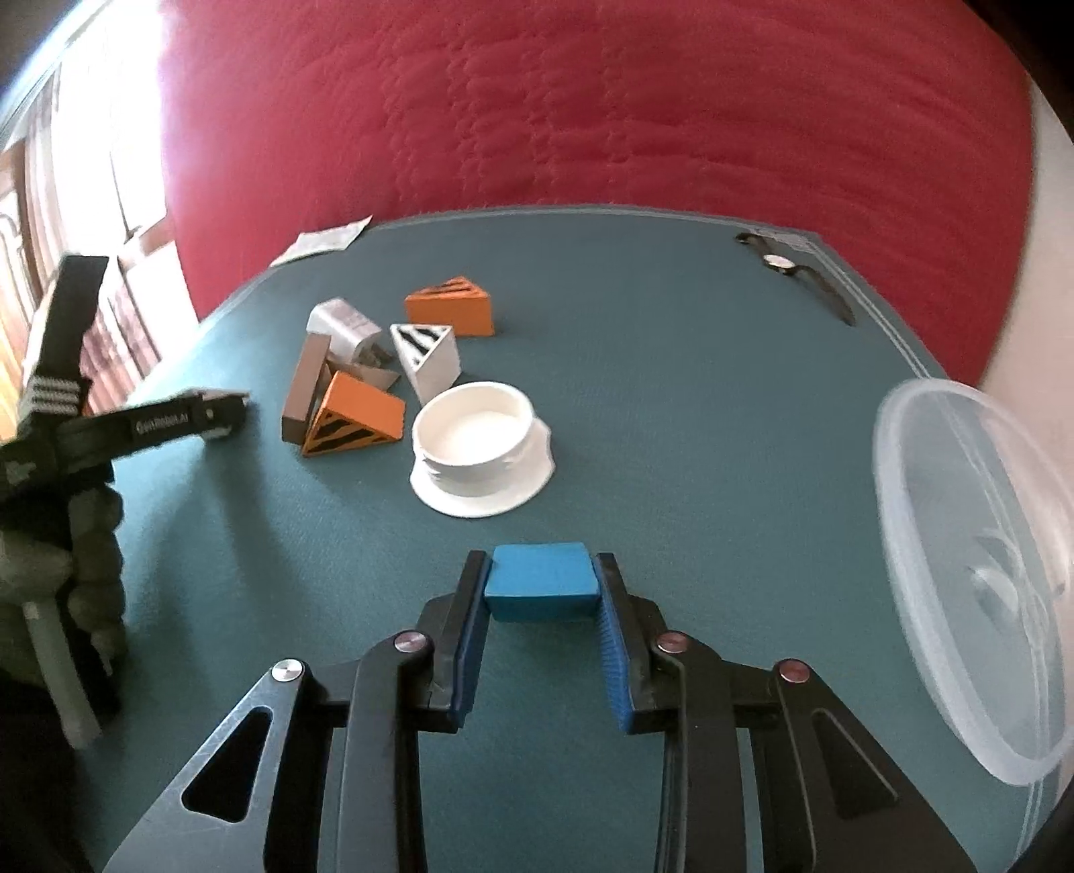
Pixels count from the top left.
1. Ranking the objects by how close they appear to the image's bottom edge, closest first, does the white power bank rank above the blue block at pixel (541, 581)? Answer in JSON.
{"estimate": "no"}
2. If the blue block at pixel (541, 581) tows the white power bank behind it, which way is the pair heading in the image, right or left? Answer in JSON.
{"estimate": "right"}
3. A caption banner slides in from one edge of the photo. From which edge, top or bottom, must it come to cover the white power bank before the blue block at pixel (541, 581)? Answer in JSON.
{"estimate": "top"}
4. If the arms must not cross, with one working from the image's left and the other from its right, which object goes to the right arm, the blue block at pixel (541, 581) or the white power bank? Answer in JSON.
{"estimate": "the blue block"}
